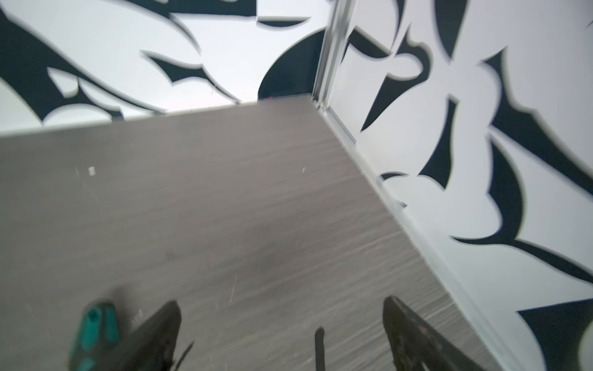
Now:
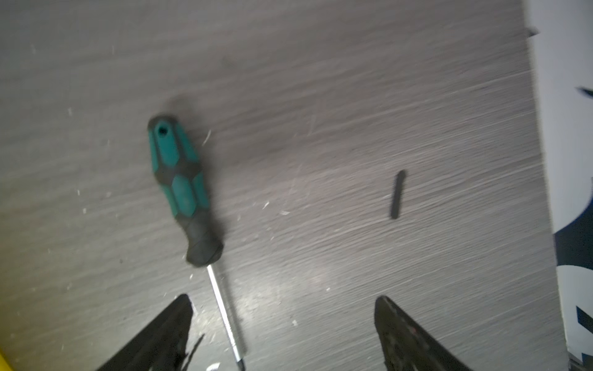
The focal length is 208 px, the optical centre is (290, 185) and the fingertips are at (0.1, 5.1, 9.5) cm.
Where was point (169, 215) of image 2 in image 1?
out of view
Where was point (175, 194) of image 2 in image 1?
out of view
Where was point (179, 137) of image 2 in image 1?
[106, 319]
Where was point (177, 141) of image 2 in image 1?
[103, 324]
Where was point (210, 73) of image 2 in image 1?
[155, 263]
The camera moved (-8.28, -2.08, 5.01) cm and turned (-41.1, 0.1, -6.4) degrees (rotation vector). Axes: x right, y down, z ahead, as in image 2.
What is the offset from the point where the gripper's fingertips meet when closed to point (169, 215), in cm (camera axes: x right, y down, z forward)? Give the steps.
Same point in image 1: out of view, so can't triangulate
Estimated depth ≈ 17.2 cm
Right of the camera ≈ -10.0 cm
Down from the camera ≈ 2.3 cm
Offset = (right, down, depth) - fingertips = (-10.0, 2.3, 17.2) - (0.1, 5.1, 9.5) = (-10.1, -2.8, 7.7) cm
Is that point where the fingertips would close? no
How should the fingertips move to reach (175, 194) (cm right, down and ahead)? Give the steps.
Same point in image 1: out of view, so can't triangulate
Estimated depth ≈ 14.9 cm
Right of the camera = (x - centre x) × depth / focal length = (175 - 290) × 14.9 / 208 = -8.2 cm
Down from the camera = (y - centre y) × depth / focal length = (194 - 185) × 14.9 / 208 = 0.6 cm
Offset = (right, down, depth) - fingertips = (-8.2, 0.6, 14.9) - (0.1, 5.1, 9.5) = (-8.3, -4.5, 5.4) cm
Is that point where the fingertips would close? no
